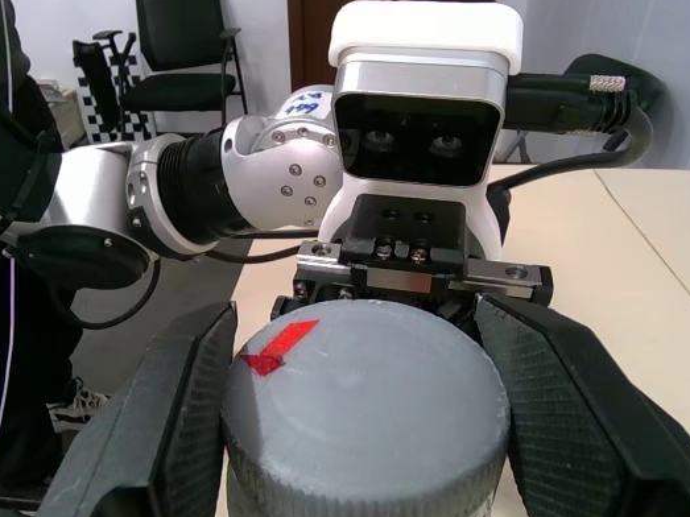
Question: Which is nearer to the camera, would you say: the point at x=436, y=107 or the grey lid @ x=366, y=389?
Answer: The grey lid @ x=366, y=389.

Question: What's nearer the camera in this picture, the point at x=206, y=232 or the point at x=358, y=404?
Answer: The point at x=358, y=404.

Question: Depth of the point at x=582, y=397 from the viewer (m)?
Answer: 0.066 meters.

Question: Distance of the point at x=306, y=404 from the lens (m)?
Answer: 0.080 meters.

Question: What depth would a depth sensor at the camera report for the point at x=548, y=442 (m)?
Answer: 0.074 meters.

Question: please estimate depth for the point at x=562, y=495
Report lengths in m.
Answer: 0.069 meters.

